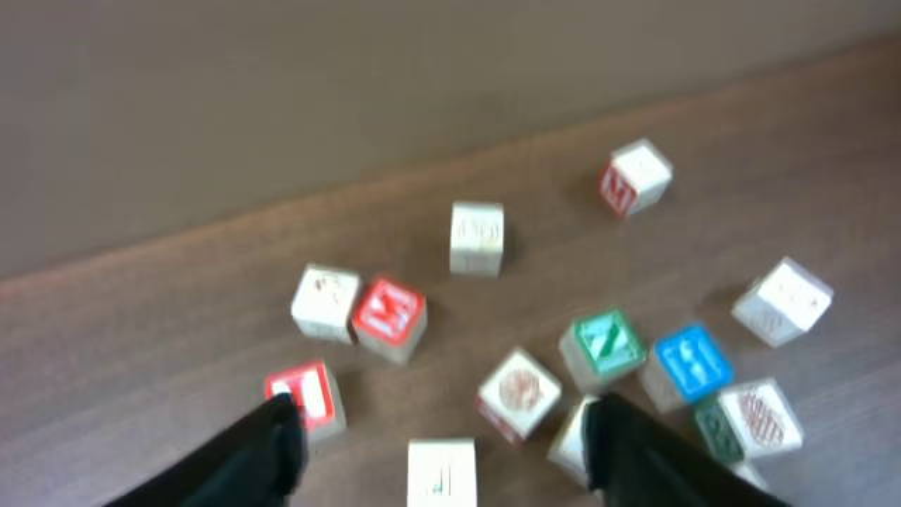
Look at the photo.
Swiping the pale cube at pixel 325,302 away from the gripper: right or left, from the camera's view? Answer: Left.
Trimming the image from the bottom edge upward, which of the pale cube at pixel 325,302 or the white cube at pixel 444,472 stays visible longer? Answer: The pale cube.
If a tag for the gripper must sit beside it facing away from the pale cube at pixel 325,302, should it go on the gripper's left or right side? Answer: Right.
